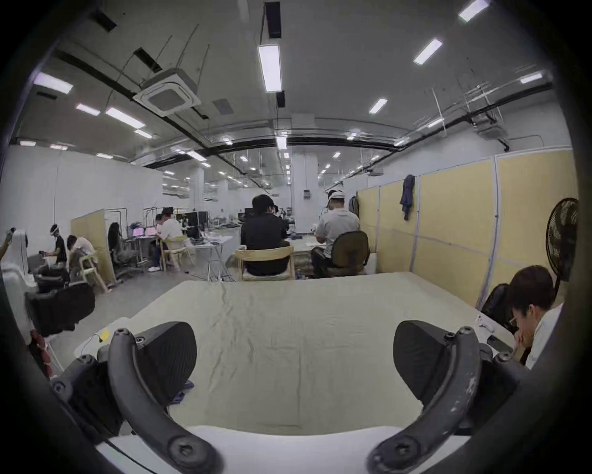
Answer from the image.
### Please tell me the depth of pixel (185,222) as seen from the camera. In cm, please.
577.0 cm

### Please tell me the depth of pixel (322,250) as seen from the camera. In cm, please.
204.0 cm

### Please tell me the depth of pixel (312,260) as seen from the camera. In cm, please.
225.8 cm

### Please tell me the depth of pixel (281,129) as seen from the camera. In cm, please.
595.5 cm

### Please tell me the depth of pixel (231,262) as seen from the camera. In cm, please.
227.0 cm

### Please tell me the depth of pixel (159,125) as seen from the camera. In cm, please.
442.6 cm

